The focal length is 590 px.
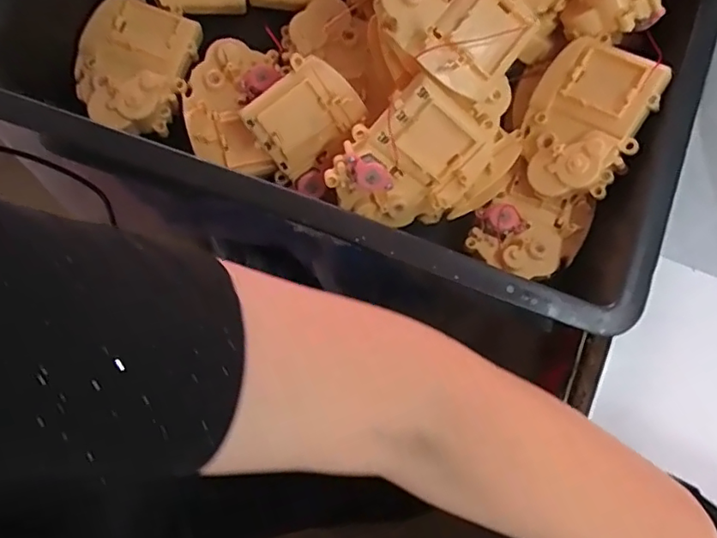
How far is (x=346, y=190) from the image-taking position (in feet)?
1.187

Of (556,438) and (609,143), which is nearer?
(556,438)

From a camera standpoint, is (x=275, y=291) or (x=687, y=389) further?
(x=687, y=389)

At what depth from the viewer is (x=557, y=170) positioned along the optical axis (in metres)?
0.374

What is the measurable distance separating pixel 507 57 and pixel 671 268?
0.163m

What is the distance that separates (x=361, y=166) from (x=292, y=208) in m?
0.047

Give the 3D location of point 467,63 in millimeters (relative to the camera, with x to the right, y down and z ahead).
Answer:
(61, -115, 336)

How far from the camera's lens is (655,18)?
37.5 cm

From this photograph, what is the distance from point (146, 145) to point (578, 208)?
10.77 inches

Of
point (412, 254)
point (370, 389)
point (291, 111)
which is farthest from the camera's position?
point (291, 111)

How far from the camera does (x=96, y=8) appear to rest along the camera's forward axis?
403 millimetres

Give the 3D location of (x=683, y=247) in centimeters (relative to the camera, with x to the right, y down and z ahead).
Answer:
(20.3, -1.3, 36.6)

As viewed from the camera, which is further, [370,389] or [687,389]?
[687,389]

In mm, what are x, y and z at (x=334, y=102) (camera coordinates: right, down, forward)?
(-15, -101, 367)

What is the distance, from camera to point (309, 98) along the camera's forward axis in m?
0.368

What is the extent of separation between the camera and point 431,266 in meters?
0.327

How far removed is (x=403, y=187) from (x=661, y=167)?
0.153 metres

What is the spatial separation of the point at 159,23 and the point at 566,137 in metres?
0.280

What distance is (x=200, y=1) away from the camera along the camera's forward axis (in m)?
0.422

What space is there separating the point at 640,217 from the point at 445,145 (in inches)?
4.96

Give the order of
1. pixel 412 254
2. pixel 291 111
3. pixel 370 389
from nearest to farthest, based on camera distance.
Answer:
pixel 370 389 → pixel 412 254 → pixel 291 111

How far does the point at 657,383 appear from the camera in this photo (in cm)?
35.2

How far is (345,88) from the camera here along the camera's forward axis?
0.364 metres
